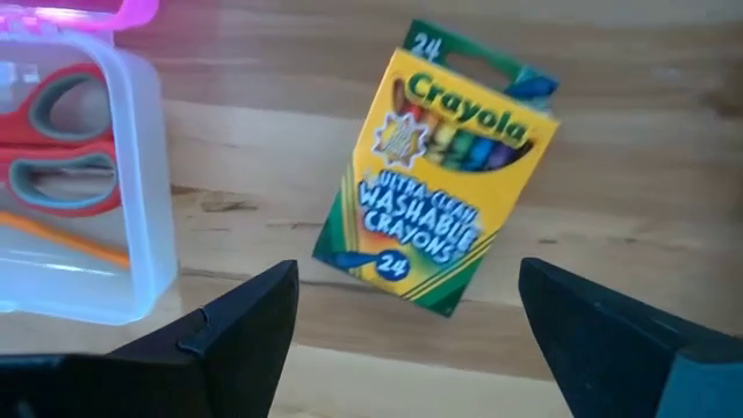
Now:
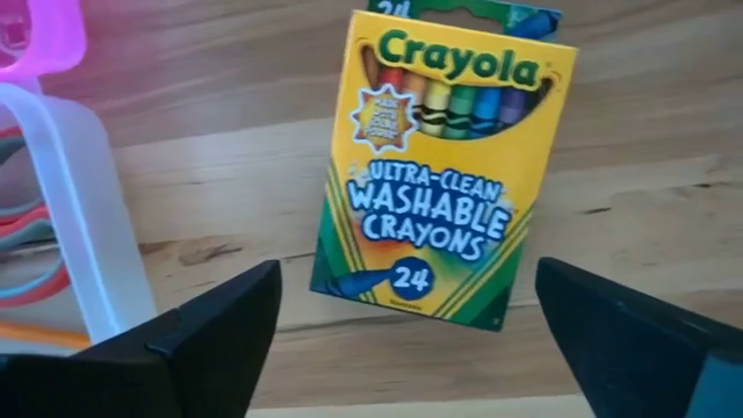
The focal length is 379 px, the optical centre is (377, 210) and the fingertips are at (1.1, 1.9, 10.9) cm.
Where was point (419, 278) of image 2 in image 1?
[398, 266]
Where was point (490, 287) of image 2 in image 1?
[449, 284]
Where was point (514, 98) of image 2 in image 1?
[502, 150]
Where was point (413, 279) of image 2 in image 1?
[394, 266]
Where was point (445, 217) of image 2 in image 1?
[428, 226]
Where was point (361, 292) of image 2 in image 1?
[351, 267]
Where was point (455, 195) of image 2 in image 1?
[440, 211]
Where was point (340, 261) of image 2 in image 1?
[340, 241]
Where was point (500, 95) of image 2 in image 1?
[492, 145]
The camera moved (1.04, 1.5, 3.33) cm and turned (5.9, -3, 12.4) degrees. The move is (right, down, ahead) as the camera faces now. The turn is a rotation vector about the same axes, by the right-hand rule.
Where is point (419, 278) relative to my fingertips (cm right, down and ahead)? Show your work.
Match in image 1: (398, 266)
Lens distortion: small
Without the rotation = (398, 266) rotated by (-5.9, 3, -12.4) degrees = (435, 299)
Parallax in y = 299 − 278 = 21 px
Pixels from centre = 299 − 210 = 89 px
Depth = (focal length × move down − pixels from centre × move ahead) / parallax = (379 × 1.5 − 89 × 3.33) / 21 = (568.5 − 296.37) / 21 = 272.13 / 21 = 13.0 cm
Right of the camera = (x − centre x) × depth / focal length = (419 − 377) × 13.0 / 379 = 1.4 cm
Down from the camera = (y − centre y) × depth / focal length = (278 − 210) × 13.0 / 379 = 2.3 cm
Offset = (right, down, depth) − fingertips = (1.4, 2.3, 13.0) − (1.1, 1.9, 10.9) = (0.3, 0.4, 2.1) cm
Would the fingertips close on that exact spot? no
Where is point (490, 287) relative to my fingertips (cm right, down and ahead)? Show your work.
Match in image 1: (449, 284)
Lens distortion: small
Without the rotation = (449, 284) rotated by (-5.9, 3, -12.4) degrees = (491, 306)
Parallax in y = 306 − 287 = 19 px
Pixels from centre = 306 − 210 = 96 px
Depth = (focal length × move down − pixels from centre × move ahead) / parallax = (379 × 1.5 − 96 × 3.33) / 19 = (568.5 − 319.68) / 19 = 248.82 / 19 = 13.1 cm
Right of the camera = (x − centre x) × depth / focal length = (490 − 377) × 13.1 / 379 = 3.9 cm
Down from the camera = (y − centre y) × depth / focal length = (287 − 210) × 13.1 / 379 = 2.7 cm
Offset = (right, down, depth) − fingertips = (3.9, 2.7, 13.1) − (1.1, 1.9, 10.9) = (2.8, 0.8, 2.2) cm
Would the fingertips close on that exact spot? no
